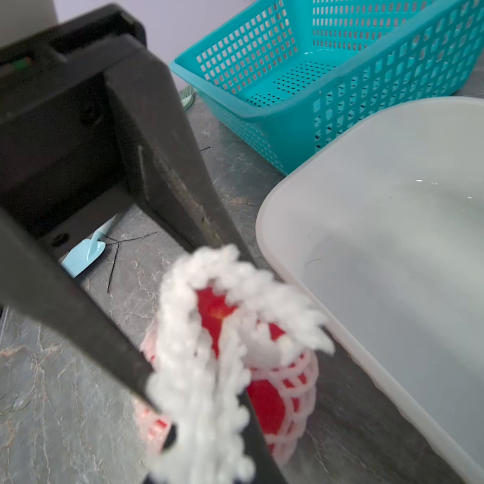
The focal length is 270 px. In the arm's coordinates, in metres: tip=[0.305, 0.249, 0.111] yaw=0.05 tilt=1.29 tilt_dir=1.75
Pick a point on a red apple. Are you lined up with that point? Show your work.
Red apple: pixel (267, 403)
Going straight down, the gripper lands at: (213, 390)
Gap right in the image ≈ 0.021 m
Gap up in the image ≈ -0.007 m
Image right, in the arm's axes = (cos(yaw), sin(yaw)) = (cos(0.05), sin(0.05)) = (0.999, 0.050)
Image up, in the arm's axes = (-sin(yaw), cos(yaw)) = (-0.050, 0.999)
Move = gap right × image right + gap up × image up = 0.021 × (0.999, 0.050) + (-0.007) × (-0.050, 0.999) = (0.021, -0.006) m
New position = tip + move = (0.305, 0.249) + (0.021, -0.006) = (0.326, 0.243) m
Length of the move = √(0.021² + (-0.006)²) = 0.022 m
Lined up (within 0.02 m)? 0.022 ≥ 0.02, so no
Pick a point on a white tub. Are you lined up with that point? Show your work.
White tub: pixel (451, 251)
Going straight down, the gripper lands at: (213, 390)
Gap right in the image ≈ 0.130 m
Gap up in the image ≈ 0.089 m
Image right, in the arm's axes = (cos(yaw), sin(yaw)) = (cos(0.05), sin(0.05)) = (0.999, 0.050)
Image up, in the arm's axes = (-sin(yaw), cos(yaw)) = (-0.050, 0.999)
Move = gap right × image right + gap up × image up = 0.130 × (0.999, 0.050) + 0.089 × (-0.050, 0.999) = (0.125, 0.095) m
New position = tip + move = (0.305, 0.249) + (0.125, 0.095) = (0.430, 0.344) m
Length of the move = √(0.125² + 0.095²) = 0.157 m
Lined up (within 0.02 m)? 0.157 ≥ 0.02, so no
